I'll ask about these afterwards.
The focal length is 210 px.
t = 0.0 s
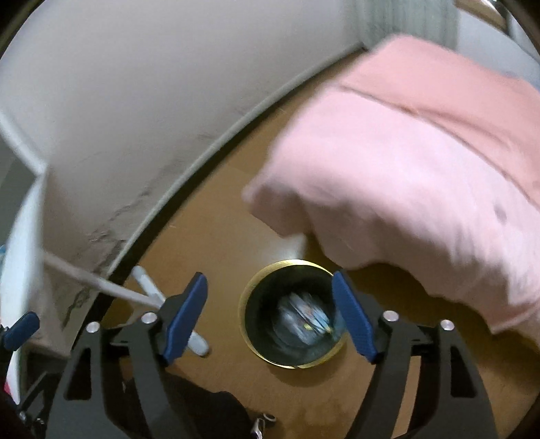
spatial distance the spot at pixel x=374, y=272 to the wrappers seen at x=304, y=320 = 27.8 cm.
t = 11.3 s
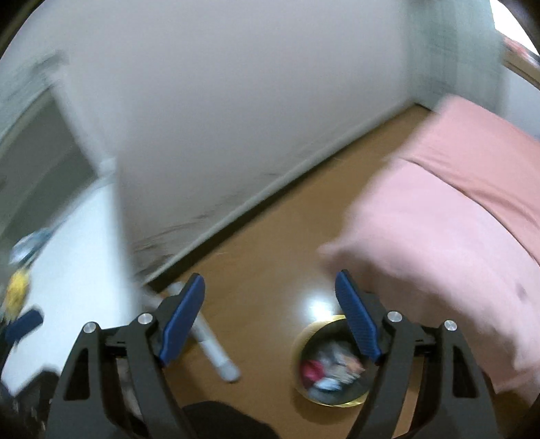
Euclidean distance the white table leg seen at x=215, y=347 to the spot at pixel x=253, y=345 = 14.3 cm.
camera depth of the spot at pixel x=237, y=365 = 61.4 cm.
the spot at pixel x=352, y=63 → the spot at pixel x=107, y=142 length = 126.8 cm.
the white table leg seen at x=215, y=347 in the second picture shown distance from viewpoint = 65.6 cm.
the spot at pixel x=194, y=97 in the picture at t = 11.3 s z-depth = 58.5 cm.
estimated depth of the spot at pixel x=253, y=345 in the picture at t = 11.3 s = 65.9 cm.
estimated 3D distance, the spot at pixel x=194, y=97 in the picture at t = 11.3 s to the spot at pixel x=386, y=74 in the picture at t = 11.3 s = 147.6 cm.
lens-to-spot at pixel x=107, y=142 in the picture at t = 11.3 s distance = 47.0 cm.
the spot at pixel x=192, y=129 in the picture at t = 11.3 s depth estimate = 64.4 cm.
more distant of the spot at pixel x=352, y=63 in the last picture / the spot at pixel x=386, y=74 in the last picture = The spot at pixel x=386, y=74 in the last picture.
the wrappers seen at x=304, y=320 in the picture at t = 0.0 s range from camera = 55.9 cm.
